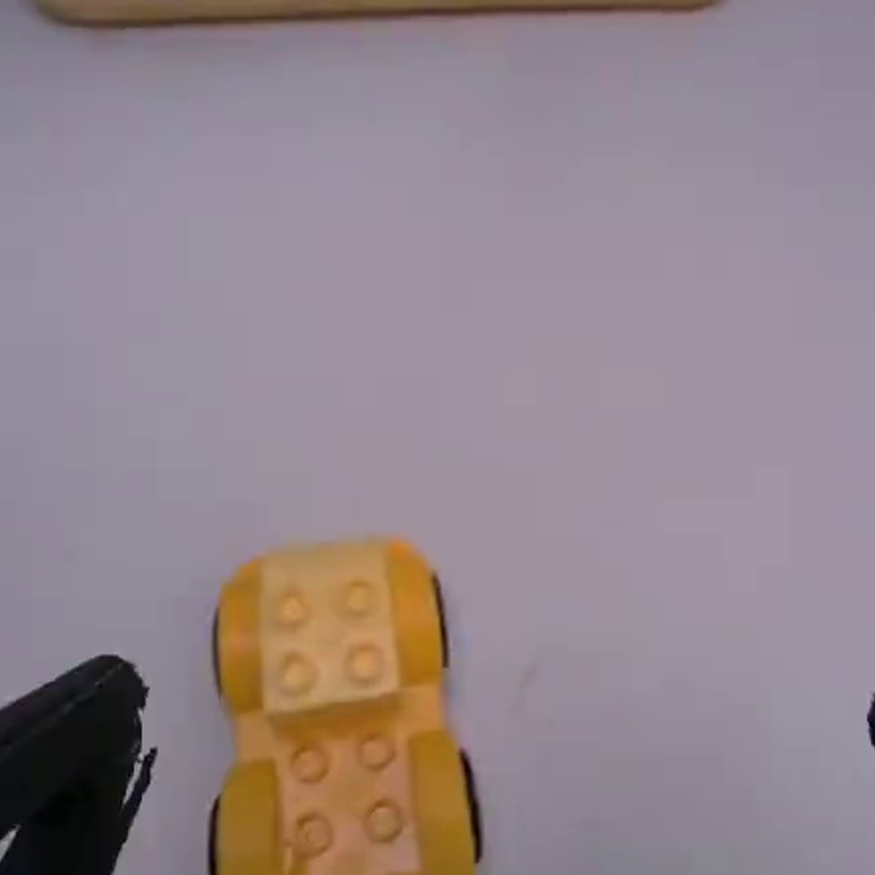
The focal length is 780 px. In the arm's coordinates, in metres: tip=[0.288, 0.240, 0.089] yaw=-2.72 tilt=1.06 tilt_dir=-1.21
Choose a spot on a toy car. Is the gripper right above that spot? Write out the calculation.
Toy car: pixel (349, 785)
Where the gripper would land: (464, 814)
Offset right in the image ≈ -0.028 m
Offset up in the image ≈ 0.007 m
Image right, in the arm's axes = (cos(yaw), sin(yaw)) = (cos(-2.72), sin(-2.72)) = (-0.912, -0.409)
Image up, in the arm's axes = (-sin(yaw), cos(yaw)) = (0.409, -0.912)
Move = offset right · image right + offset up · image up = -0.028 · (-0.912, -0.409) + 0.007 · (0.409, -0.912) = (0.028, 0.005) m
Target = tip + move = (0.288, 0.240) + (0.028, 0.005) = (0.316, 0.245) m
Distance to move = √(0.028² + 0.005²) = 0.028 m
Lined up (within 0.02 m)? 0.028 ≥ 0.02, so no
